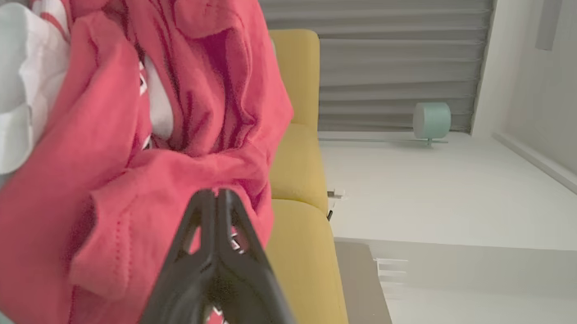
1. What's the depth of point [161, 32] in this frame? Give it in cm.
16cm
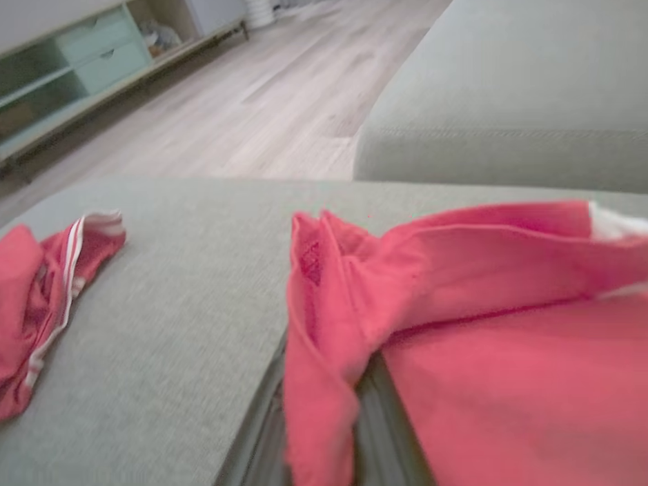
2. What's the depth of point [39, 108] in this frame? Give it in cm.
179cm
